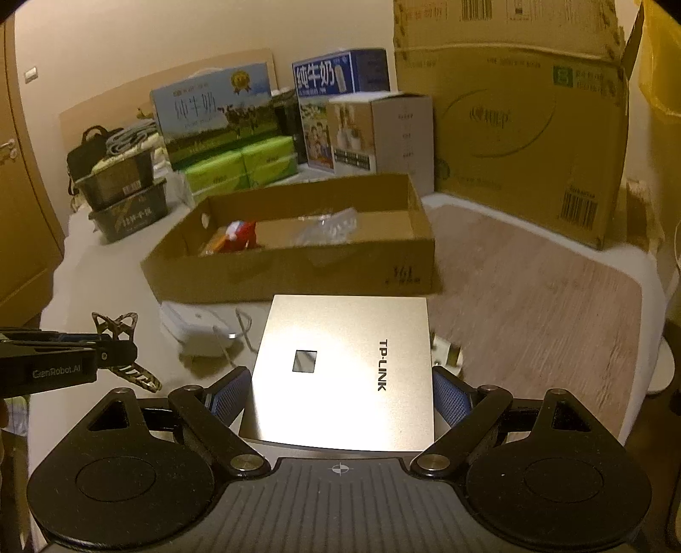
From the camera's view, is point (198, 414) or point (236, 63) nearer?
point (198, 414)

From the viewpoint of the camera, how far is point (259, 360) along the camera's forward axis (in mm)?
140

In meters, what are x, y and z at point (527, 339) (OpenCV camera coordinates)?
(0.173, 0.041, 0.257)

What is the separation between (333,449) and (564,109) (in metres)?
0.459

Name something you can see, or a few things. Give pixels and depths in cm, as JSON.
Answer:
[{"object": "tray", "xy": [289, 271], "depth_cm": 31.5}, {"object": "silver TP-LINK box", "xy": [344, 373], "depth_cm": 13.2}]

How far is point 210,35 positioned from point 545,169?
1.898 m

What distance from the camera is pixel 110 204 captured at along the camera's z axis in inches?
21.47

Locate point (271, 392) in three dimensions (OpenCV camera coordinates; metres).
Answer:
(-0.029, 0.042, 0.129)

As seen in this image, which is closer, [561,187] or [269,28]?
[561,187]

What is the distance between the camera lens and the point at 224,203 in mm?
492

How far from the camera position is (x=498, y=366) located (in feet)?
0.791

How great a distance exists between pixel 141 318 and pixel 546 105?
601 millimetres

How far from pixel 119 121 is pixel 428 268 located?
1728 millimetres

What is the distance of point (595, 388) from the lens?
0.646 feet

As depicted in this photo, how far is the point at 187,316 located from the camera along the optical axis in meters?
0.253

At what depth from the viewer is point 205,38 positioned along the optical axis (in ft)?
4.109

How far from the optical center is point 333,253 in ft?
0.983

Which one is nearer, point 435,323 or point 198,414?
point 198,414
